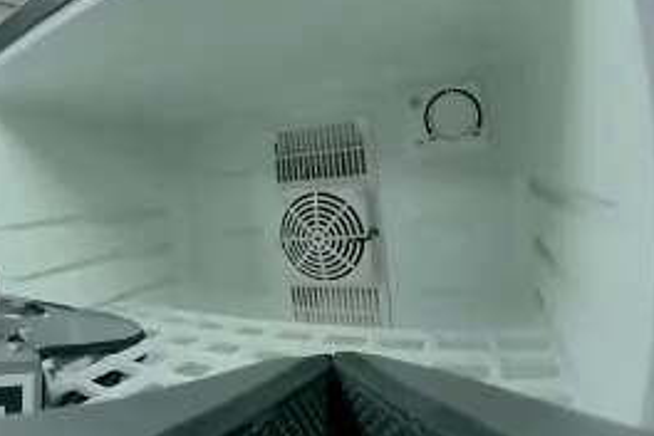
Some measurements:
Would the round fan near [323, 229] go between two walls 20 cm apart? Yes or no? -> Yes
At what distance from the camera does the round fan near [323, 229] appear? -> 36.8 cm
